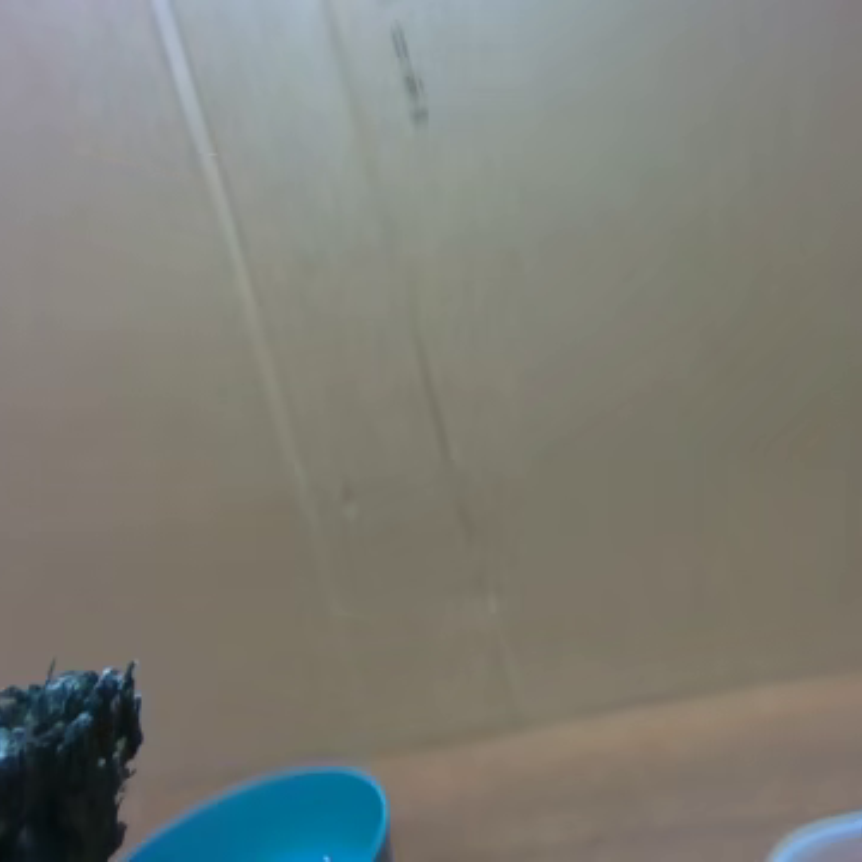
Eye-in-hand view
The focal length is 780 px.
(1) is the bowl seen at x=302, y=815 on the gripper's right side
(Y/N)
Solution: N.
(2) Compute the distance along the gripper's forward axis from the finger tips to the bowl seen at x=302, y=815. (Unit: centimetres)
Solution: About 25.1 cm, forward only.
